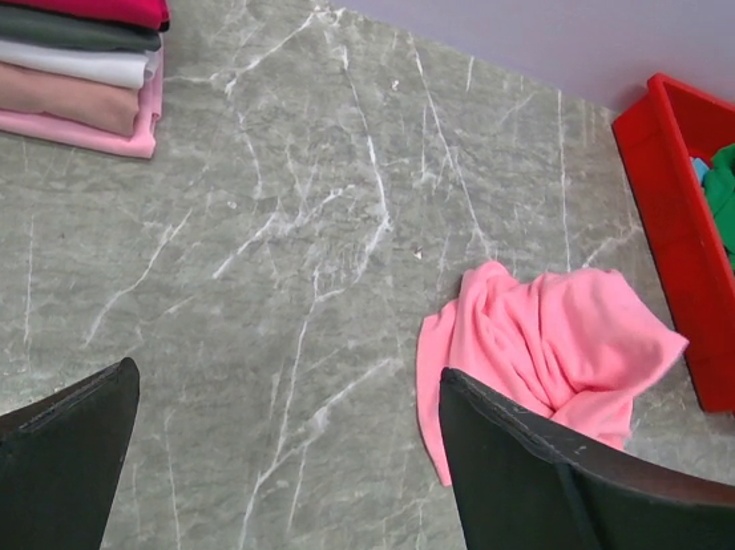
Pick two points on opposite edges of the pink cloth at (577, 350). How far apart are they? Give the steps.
Actual size ~ 18.8 cm
Edges: (418, 384), (671, 331)
Size in pixels = sqrt((671 - 418)**2 + (384 - 331)**2) = 258 px
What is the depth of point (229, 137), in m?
0.434
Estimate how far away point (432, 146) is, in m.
0.539
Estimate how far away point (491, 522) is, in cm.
10.7
